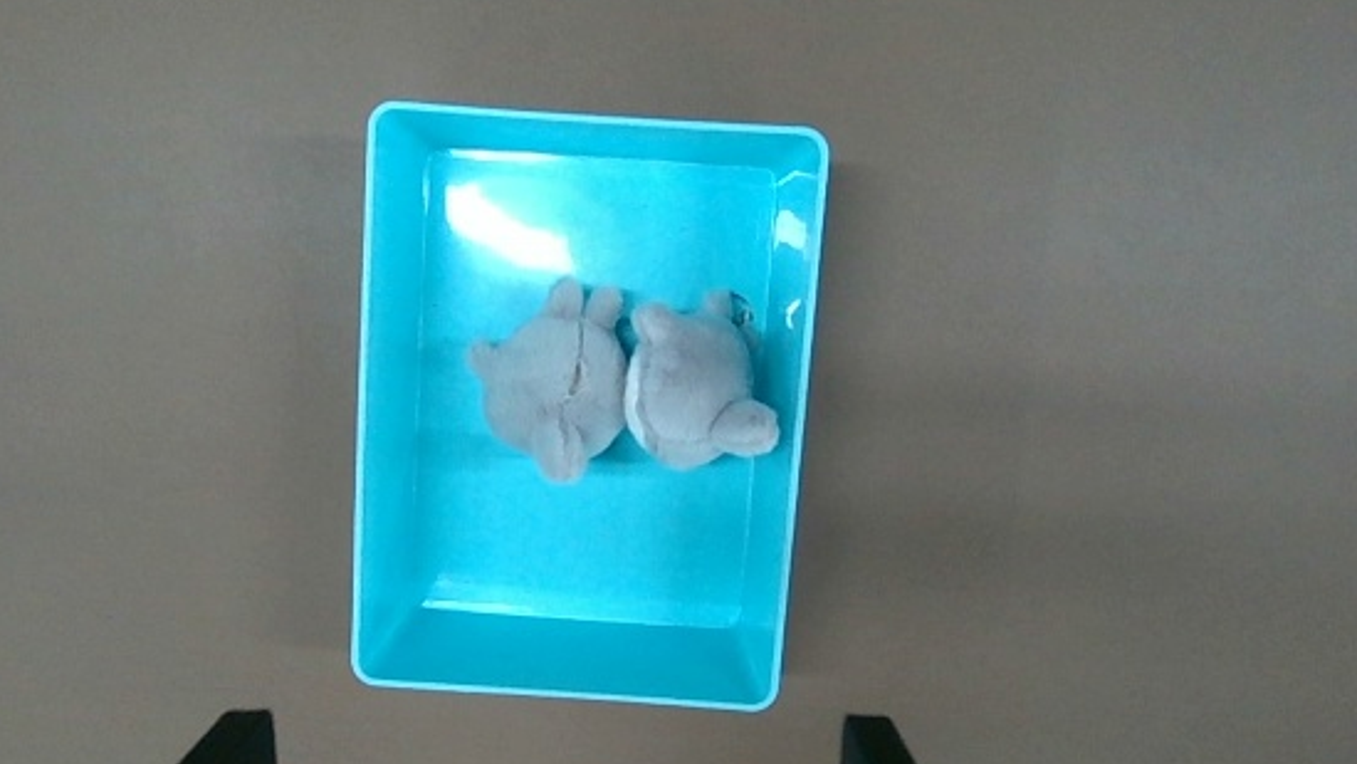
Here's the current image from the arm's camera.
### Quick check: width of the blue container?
Probably around 24.6 centimetres.

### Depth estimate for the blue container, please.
Close to 63.7 centimetres.

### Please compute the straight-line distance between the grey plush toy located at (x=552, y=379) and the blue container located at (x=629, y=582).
Close to 16.5 centimetres.

